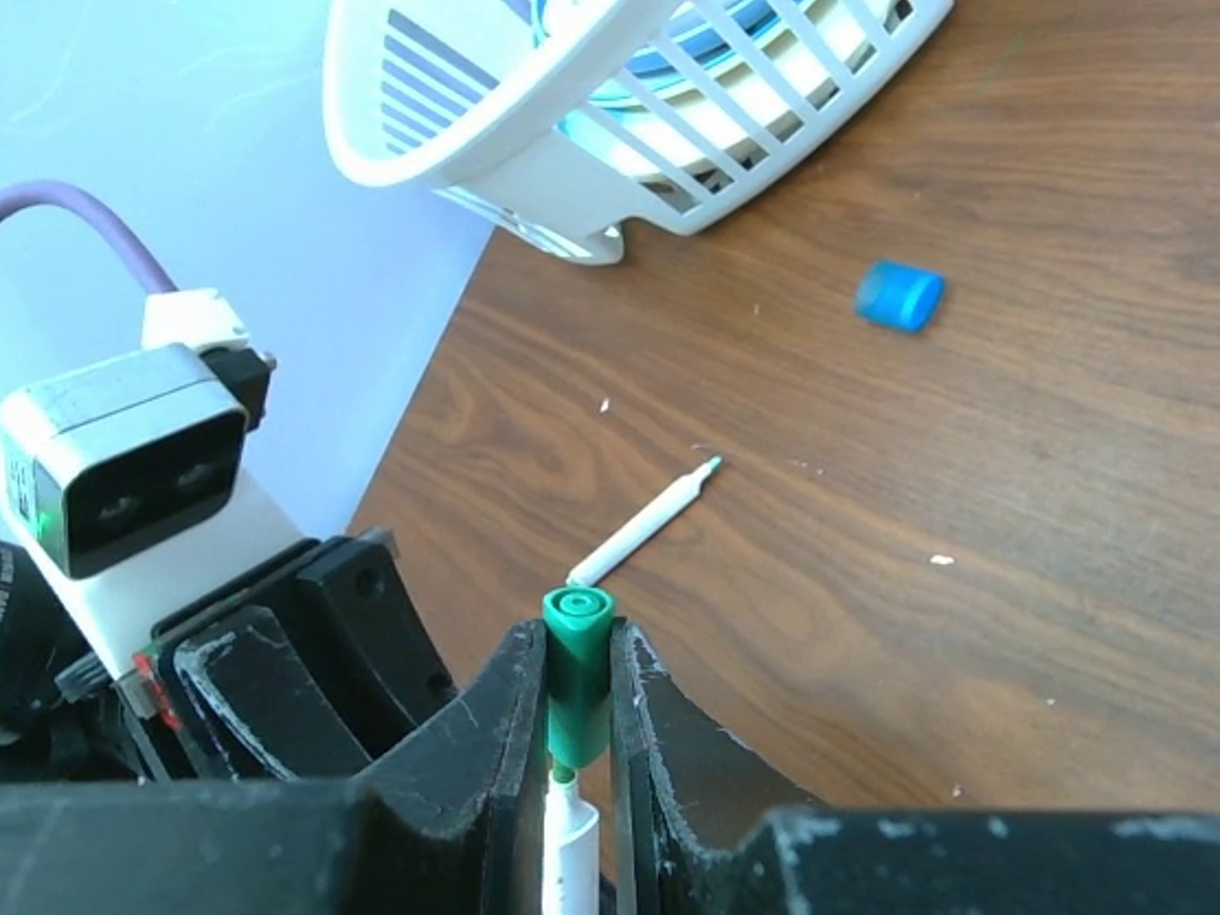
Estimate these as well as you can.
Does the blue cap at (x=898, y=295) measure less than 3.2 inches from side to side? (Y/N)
Y.
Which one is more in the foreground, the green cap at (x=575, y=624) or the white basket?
green cap
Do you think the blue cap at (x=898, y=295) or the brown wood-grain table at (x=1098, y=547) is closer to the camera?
brown wood-grain table
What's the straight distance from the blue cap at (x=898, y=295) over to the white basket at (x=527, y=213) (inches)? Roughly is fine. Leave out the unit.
8
